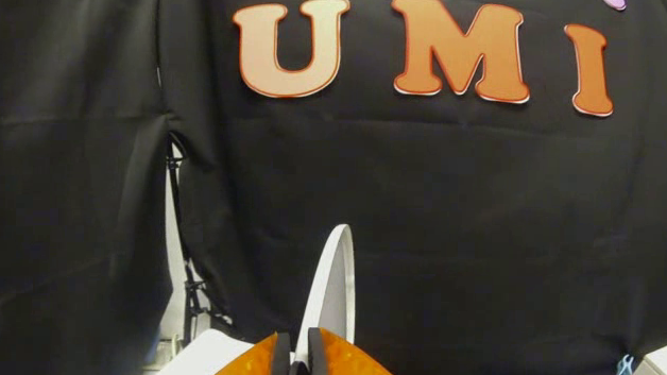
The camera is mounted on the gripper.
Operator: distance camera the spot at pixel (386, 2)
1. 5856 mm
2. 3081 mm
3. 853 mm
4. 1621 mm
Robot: 3
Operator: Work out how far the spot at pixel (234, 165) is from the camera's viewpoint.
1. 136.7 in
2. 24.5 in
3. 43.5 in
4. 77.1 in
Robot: 3
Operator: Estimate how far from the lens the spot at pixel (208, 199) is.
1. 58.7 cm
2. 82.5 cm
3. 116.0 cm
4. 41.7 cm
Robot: 3
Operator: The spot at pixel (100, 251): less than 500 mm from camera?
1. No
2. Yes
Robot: 1
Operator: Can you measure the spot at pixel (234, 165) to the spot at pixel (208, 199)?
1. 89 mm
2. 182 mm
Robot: 2
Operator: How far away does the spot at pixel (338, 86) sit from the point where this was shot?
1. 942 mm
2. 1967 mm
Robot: 1
